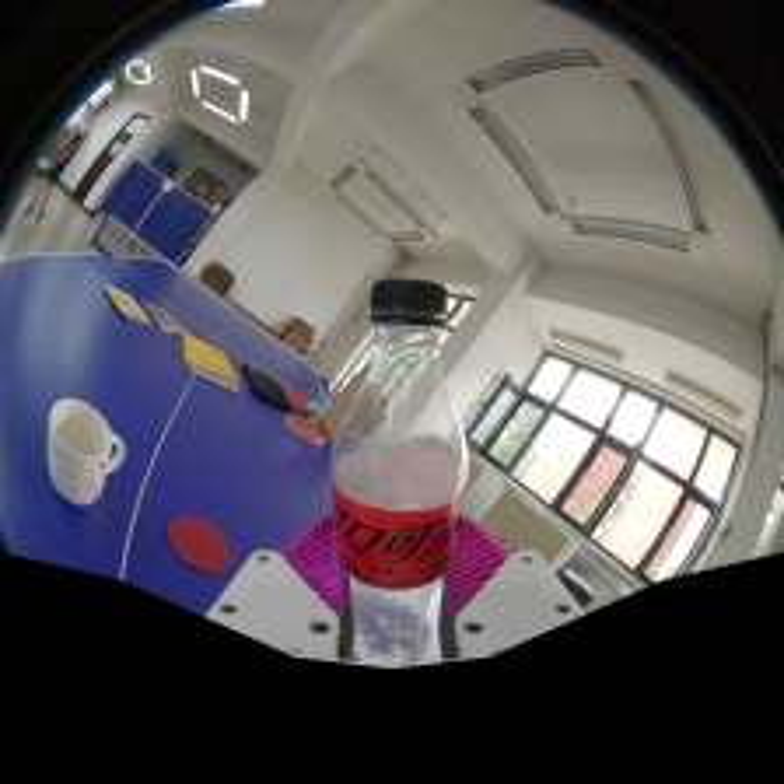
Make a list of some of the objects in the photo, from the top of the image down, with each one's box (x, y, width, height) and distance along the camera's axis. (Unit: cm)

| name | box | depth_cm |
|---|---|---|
| brown chair | [200, 262, 34, 36] | 484.9 |
| brown chair | [280, 318, 35, 36] | 611.6 |
| yellow book | [182, 332, 56, 60] | 84.9 |
| black table tennis paddle | [242, 364, 76, 52] | 106.6 |
| cardboard box | [318, 374, 46, 67] | 121.2 |
| red round coaster | [284, 388, 34, 28] | 120.7 |
| red round coaster | [284, 413, 42, 31] | 99.8 |
| red round coaster | [168, 518, 63, 56] | 29.2 |

